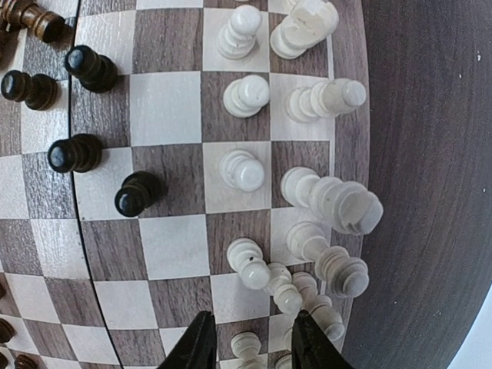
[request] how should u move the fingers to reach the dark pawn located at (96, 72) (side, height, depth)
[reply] The move is 0.056 metres left, 0.092 metres up and 0.022 metres forward.
